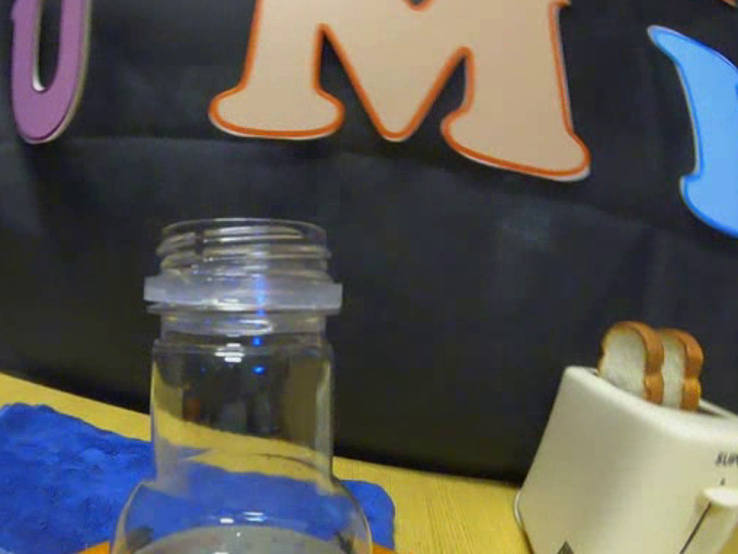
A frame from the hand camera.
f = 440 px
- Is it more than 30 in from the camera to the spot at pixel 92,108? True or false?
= false
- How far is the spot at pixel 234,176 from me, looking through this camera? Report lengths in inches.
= 15.9
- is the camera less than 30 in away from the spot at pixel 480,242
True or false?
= true
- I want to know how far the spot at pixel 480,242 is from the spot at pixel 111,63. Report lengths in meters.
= 0.449
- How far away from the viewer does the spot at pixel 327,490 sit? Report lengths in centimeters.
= 8.8
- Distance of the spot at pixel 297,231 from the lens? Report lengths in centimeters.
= 9.2
